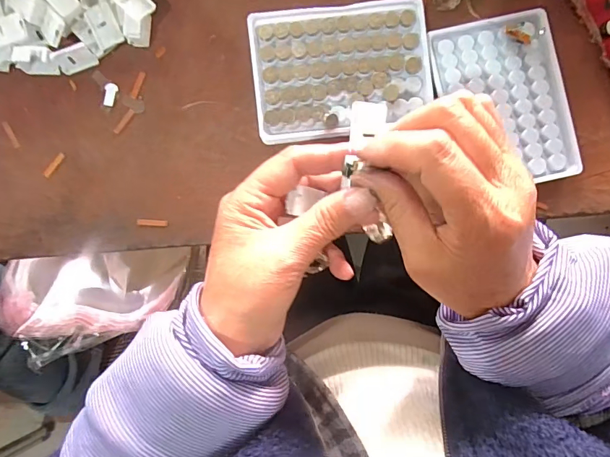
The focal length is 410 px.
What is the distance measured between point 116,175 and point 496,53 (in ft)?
1.017

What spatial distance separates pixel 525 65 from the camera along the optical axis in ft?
1.023

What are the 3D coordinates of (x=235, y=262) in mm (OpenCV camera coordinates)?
(-38, 19, 228)

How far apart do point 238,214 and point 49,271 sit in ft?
2.309

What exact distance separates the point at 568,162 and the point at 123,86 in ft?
1.143

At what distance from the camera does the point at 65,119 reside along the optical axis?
336 millimetres

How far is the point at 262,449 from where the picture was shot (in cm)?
22.6

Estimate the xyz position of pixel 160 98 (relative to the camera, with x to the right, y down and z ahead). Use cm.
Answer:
(-11.2, -10.1, 33.2)

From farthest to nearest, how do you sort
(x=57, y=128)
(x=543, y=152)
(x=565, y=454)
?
(x=57, y=128) → (x=543, y=152) → (x=565, y=454)

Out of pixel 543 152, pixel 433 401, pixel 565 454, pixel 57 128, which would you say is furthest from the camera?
pixel 57 128

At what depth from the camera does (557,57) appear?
30.8 centimetres

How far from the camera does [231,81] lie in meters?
0.327

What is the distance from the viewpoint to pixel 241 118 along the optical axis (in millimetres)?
323

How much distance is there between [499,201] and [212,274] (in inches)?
6.13

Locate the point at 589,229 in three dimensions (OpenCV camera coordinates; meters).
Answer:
(0.512, 0.003, 0.702)

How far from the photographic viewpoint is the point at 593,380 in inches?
8.61

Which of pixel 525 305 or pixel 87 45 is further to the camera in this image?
pixel 87 45

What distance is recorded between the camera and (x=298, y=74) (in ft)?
1.015

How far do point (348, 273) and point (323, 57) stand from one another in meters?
0.166

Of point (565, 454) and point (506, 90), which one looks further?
point (506, 90)

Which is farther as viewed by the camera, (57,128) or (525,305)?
(57,128)

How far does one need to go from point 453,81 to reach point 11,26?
33.3cm

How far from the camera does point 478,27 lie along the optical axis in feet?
1.027
